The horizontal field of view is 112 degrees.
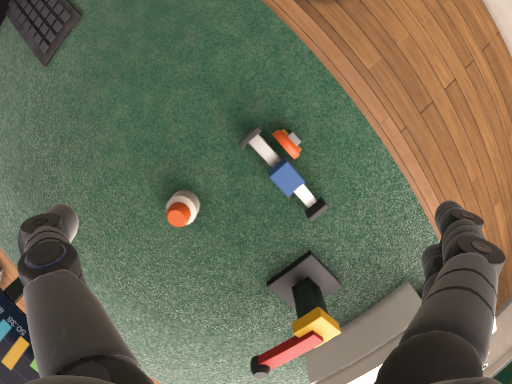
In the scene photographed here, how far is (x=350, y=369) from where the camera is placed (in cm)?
64.8

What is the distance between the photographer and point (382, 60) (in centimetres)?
120.5

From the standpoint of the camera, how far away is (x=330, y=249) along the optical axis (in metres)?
0.70

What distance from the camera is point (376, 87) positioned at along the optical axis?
49.42 inches

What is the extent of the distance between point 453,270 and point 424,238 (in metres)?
0.79

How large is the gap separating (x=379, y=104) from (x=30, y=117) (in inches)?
38.72

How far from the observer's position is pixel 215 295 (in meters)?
0.75

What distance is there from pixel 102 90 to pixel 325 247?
724mm

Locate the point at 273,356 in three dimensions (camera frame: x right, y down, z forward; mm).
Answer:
(42, 395, 545)

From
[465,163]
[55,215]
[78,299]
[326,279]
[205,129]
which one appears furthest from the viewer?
[465,163]

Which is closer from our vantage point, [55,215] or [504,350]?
[55,215]

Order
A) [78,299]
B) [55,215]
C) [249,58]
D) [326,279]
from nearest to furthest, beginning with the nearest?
1. [78,299]
2. [55,215]
3. [249,58]
4. [326,279]

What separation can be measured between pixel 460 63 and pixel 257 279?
1.75m

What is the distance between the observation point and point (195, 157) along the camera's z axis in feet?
2.01

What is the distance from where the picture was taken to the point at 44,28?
45.9 cm

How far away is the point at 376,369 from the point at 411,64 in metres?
1.50

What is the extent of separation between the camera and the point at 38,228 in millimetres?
94

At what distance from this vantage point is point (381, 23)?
44.64 inches

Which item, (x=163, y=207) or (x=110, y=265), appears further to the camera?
(x=110, y=265)

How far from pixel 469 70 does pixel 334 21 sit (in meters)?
0.99

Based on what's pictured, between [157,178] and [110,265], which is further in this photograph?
[110,265]

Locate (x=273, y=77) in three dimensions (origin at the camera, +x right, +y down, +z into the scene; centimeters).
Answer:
(4.0, -25.9, 55.6)

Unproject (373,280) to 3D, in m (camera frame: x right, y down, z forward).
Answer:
(0.370, 0.279, 0.739)
